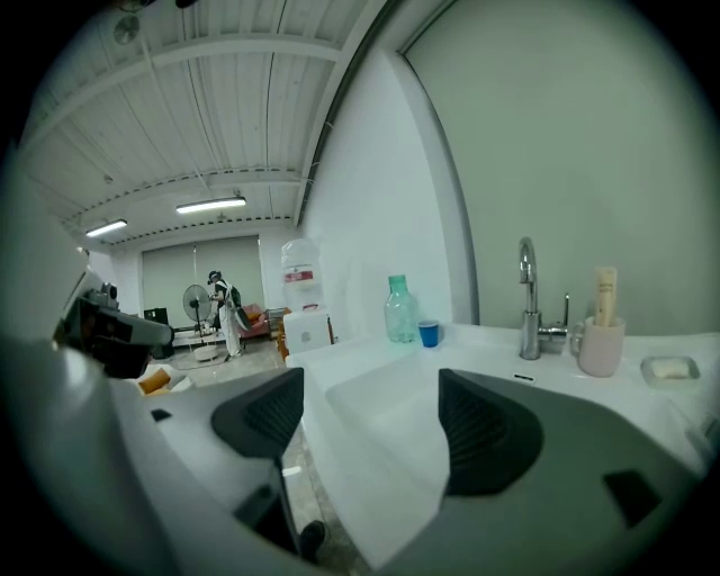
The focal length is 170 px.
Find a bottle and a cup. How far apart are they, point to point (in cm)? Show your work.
Bottle: at (399, 309), depth ~ 57.9 cm
Cup: at (428, 333), depth ~ 50.4 cm
Difference in the image plane ~ 10.1 cm
Depth difference = 57.9 - 50.4 = 7.5 cm
Total distance = sqrt(difference in the image plane**2 + depth difference**2) = sqrt(10.1**2 + 7.5**2) = 12.6 cm
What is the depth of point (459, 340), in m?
0.486
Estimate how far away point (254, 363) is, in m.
2.238
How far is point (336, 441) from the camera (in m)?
0.182
